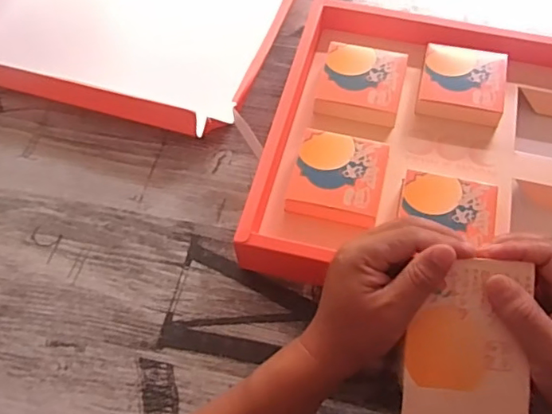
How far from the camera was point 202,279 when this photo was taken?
51.6cm

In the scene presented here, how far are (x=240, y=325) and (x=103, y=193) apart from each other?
206 mm

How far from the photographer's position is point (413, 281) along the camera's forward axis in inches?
13.71

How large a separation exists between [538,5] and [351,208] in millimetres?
436

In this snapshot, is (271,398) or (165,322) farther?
(165,322)

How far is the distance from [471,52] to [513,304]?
0.34m

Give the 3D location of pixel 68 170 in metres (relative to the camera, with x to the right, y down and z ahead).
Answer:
(-0.219, -0.038, 0.586)

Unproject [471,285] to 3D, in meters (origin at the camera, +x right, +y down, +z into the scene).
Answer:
(0.137, 0.055, 0.365)

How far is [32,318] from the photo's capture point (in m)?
0.51

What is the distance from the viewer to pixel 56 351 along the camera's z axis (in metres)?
0.49

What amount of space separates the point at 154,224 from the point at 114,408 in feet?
0.58

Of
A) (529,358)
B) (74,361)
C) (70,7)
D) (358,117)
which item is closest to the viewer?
(529,358)

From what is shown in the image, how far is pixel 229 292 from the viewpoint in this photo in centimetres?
50.9

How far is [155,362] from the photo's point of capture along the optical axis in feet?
1.57

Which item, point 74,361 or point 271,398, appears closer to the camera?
point 271,398

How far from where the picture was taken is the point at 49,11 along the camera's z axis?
0.69m

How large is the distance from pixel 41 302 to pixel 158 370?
0.13 m

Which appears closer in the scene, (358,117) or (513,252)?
(513,252)

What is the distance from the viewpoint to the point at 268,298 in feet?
1.64

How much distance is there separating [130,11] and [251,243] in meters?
0.41

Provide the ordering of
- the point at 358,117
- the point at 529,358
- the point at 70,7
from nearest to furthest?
the point at 529,358 < the point at 358,117 < the point at 70,7

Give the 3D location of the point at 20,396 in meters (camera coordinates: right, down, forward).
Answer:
(-0.216, 0.161, 0.472)

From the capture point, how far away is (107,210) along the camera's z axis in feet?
1.83
